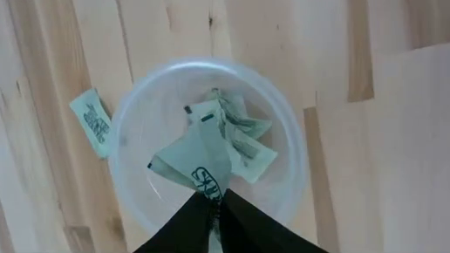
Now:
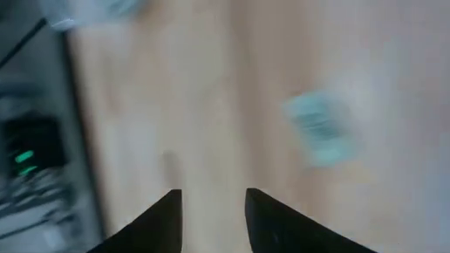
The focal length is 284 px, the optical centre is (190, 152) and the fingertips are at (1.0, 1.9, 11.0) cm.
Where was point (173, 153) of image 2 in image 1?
out of view
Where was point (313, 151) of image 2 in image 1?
[96, 146]
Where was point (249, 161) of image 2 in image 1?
[52, 164]
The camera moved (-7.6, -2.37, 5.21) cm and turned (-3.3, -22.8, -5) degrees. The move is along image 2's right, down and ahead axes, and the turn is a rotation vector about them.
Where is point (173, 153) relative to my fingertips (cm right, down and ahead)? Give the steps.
Match in image 1: out of view, so can't triangulate
Depth by eye ~ 35.0 cm
Right of the camera = (x - centre x) * depth / focal length = (173 - 190) * 35.0 / 284 = -2.1 cm
Down from the camera = (y - centre y) * depth / focal length = (153 - 152) * 35.0 / 284 = 0.1 cm
Offset = (right, down, depth) - fingertips = (-2.1, 0.1, 35.0) - (1.0, 1.9, 11.0) = (-3.1, -1.8, 24.0) cm
If I closed now, would that point be between the fingertips? no
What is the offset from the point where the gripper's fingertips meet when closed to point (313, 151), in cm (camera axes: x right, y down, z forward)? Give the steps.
Match in image 1: (96, 146)
Lens distortion: small
Corrected for the turn = (96, 146) rotated by (3.3, 22.8, 5) degrees = (214, 127)
Shift in x = 214 - 313 = -99 px
Pixels from centre = 214 - 190 = 24 px
Depth = (focal length * move right - pixels from centre * move ahead) / shift = (284 * (-7.6) - 24 * 5.21) / (-99) = (-2158.4 - 125.04) / (-99) = -2283.44 / (-99) = 23.1 cm
Right of the camera = (x - centre x) * depth / focal length = (313 - 190) * 23.1 / 284 = 10.0 cm
Down from the camera = (y - centre y) * depth / focal length = (151 - 152) * 23.1 / 284 = -0.1 cm
Offset = (right, down, depth) - fingertips = (10.0, -0.1, 23.1) - (1.0, 1.9, 11.0) = (9.0, -2.0, 12.1) cm
If I closed now, would that point be between the fingertips? no
